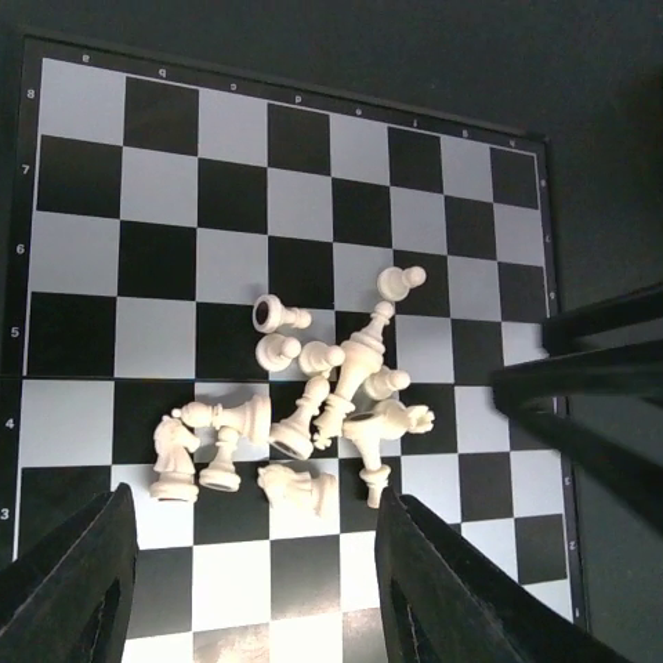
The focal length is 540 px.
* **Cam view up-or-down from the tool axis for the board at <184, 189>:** up
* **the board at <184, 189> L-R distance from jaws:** left: 3 cm
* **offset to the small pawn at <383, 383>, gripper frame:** right: 5 cm, then down: 5 cm, then forward: 13 cm
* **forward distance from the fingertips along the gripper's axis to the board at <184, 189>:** 16 cm
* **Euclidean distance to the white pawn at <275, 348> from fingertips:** 13 cm
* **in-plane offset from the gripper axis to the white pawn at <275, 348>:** right: 1 cm, then down: 3 cm
